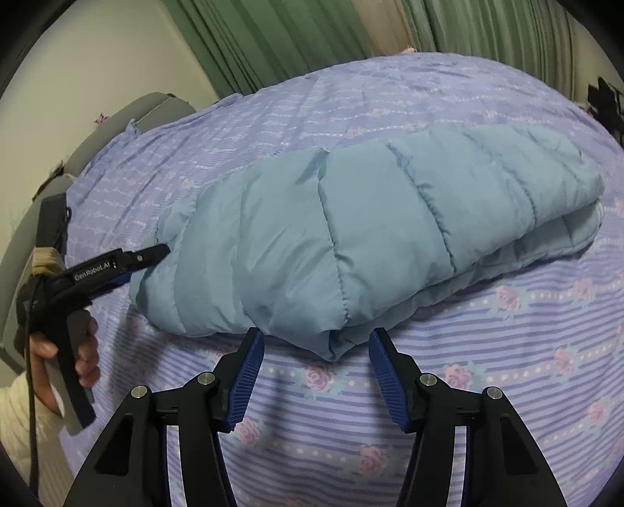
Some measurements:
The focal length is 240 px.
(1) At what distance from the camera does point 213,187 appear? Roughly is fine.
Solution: 19 cm.
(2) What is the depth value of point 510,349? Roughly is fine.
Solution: 11 cm.
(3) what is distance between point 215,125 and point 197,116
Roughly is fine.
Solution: 39 cm.
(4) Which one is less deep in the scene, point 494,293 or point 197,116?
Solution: Point 494,293.
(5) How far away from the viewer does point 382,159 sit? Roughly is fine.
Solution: 15 cm.
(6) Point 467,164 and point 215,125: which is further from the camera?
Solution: Point 215,125.
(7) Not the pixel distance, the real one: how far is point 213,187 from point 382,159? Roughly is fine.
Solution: 14 cm.
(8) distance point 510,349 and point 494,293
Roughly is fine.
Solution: 4 cm.
